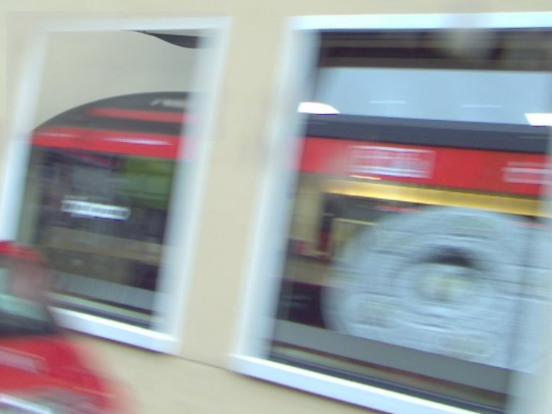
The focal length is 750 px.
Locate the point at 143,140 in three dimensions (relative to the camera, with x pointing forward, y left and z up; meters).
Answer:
(6.26, 1.12, 0.54)

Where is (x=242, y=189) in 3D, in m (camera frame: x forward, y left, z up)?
(5.74, 0.26, 0.13)

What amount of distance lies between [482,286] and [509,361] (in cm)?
48

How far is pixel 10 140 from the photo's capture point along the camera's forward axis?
6.89 metres

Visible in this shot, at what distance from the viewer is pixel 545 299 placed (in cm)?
476

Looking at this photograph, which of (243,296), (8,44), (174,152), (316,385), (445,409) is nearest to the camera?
(445,409)

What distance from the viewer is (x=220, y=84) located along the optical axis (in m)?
5.89

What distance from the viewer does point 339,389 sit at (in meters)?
5.14

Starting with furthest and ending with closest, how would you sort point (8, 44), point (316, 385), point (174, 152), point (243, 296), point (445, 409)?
1. point (8, 44)
2. point (174, 152)
3. point (243, 296)
4. point (316, 385)
5. point (445, 409)

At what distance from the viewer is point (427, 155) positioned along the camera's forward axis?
17.1ft

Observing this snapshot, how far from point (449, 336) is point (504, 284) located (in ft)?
1.55

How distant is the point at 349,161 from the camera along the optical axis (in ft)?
17.8

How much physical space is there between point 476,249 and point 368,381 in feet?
3.67

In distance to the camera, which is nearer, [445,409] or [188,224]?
[445,409]

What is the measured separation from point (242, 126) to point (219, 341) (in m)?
1.60

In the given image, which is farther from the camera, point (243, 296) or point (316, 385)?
point (243, 296)

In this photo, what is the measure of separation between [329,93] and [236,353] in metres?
4.07

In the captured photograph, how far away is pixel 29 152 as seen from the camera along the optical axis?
6875mm

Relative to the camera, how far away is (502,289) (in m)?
4.92

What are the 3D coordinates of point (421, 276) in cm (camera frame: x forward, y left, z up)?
(513, -97, -45)

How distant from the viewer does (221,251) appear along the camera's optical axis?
5.75 m

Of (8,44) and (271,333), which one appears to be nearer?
(271,333)

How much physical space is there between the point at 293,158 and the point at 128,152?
5.07ft
